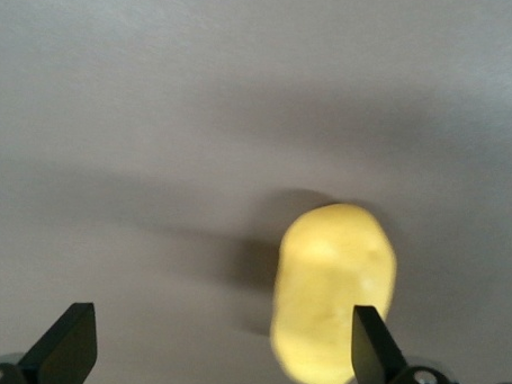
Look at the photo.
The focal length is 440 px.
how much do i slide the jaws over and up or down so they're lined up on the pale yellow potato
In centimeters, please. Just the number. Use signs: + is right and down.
(+4.7, -1.9)
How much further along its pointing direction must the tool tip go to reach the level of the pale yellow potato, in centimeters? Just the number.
2.7
